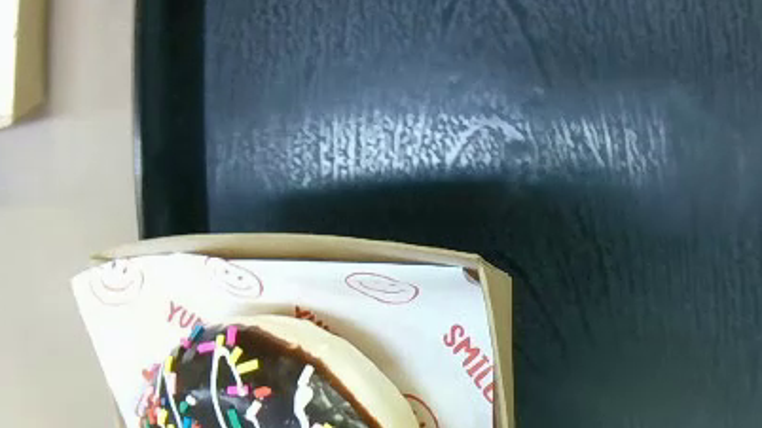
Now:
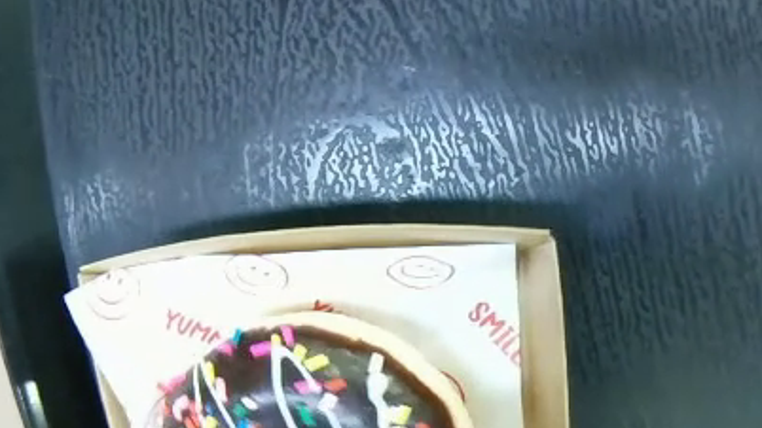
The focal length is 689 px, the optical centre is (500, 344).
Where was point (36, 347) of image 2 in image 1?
hidden
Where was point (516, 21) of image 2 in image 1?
[624, 66]
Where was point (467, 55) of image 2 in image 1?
[584, 86]
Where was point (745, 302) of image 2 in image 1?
out of view
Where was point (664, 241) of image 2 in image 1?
[710, 243]
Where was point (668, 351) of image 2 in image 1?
[703, 325]
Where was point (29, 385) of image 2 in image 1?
hidden
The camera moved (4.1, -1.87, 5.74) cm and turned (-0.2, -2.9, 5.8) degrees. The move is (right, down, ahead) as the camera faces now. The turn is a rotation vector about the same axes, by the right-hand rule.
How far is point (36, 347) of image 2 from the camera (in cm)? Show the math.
Same point in image 1: hidden, so can't triangulate
Depth ≈ 19.8 cm
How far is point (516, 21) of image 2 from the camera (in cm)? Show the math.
Same point in image 1: (624, 66)
Lens distortion: too large to triangulate
Depth ≈ 16.9 cm
